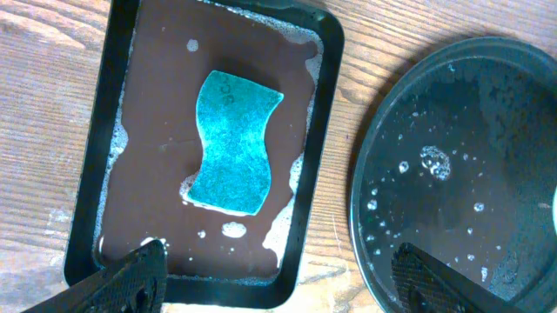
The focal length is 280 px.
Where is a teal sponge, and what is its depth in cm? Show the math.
Position in the image: (233, 143)
Edges: (223, 210), (243, 78)
Size in pixels = sqrt((243 - 223)^2 + (210 - 78)^2) = 134 px
Physical size ≈ 11.8 cm
Distance = focal length * physical size / size in pixels = 280 * 11.8 / 134 = 24.7 cm
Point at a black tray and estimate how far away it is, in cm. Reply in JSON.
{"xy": [461, 175], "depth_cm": 33.1}
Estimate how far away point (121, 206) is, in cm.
25.3
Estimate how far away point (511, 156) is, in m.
0.346
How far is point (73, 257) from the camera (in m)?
0.224
